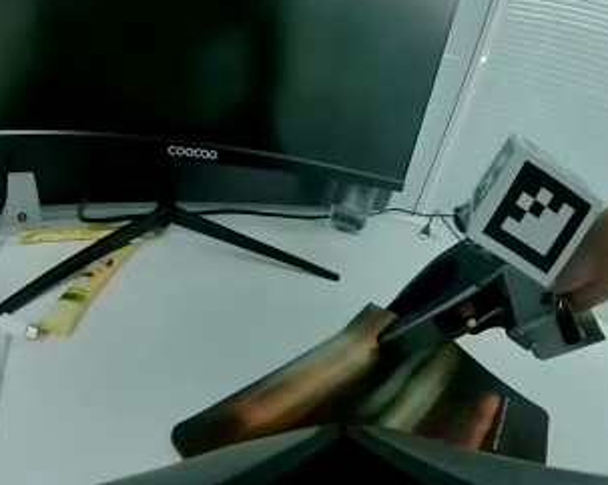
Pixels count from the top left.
Need depth of the surface at (x=440, y=213) from the camera. Use centimetres. Leave out the unit.
88.2
Quick check: how far is the surface at (x=440, y=213) from the surface at (x=452, y=113)? Use centimetres. Leave out the unit.
30.6
Farther one, the surface at (x=468, y=395) or the surface at (x=452, y=113)?
surface at (x=452, y=113)
